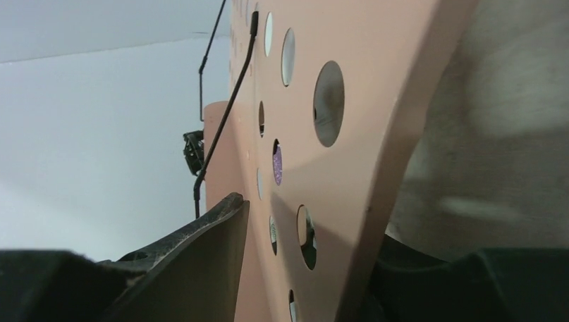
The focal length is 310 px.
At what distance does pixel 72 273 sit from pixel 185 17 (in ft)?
2.857

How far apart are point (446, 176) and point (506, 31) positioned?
0.044 metres

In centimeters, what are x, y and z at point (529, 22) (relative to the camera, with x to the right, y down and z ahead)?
(5.0, -2.8, 6.1)

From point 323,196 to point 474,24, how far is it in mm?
58

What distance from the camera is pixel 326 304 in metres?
0.085

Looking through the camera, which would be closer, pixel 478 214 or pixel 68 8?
pixel 478 214

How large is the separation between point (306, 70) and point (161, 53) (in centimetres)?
91.2

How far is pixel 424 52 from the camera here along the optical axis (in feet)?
0.147

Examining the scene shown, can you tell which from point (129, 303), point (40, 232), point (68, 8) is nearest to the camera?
point (129, 303)

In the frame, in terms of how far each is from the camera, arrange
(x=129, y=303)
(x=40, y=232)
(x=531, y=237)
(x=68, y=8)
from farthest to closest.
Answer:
(x=40, y=232), (x=68, y=8), (x=531, y=237), (x=129, y=303)

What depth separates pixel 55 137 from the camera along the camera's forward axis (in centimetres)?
84.8

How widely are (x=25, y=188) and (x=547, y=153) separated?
1096mm

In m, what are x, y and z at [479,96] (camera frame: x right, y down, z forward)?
(0.050, -0.017, 0.077)

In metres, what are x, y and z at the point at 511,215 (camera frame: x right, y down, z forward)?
(0.054, 0.013, 0.072)

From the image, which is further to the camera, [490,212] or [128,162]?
[128,162]

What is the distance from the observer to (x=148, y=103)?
2.874 feet

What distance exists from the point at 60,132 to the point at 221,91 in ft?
1.511

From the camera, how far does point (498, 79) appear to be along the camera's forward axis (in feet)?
0.230

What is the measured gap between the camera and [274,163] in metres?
0.149

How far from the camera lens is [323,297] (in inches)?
3.45

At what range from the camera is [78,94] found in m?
0.857

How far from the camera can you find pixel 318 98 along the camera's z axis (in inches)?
3.38

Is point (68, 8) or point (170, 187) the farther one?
point (170, 187)
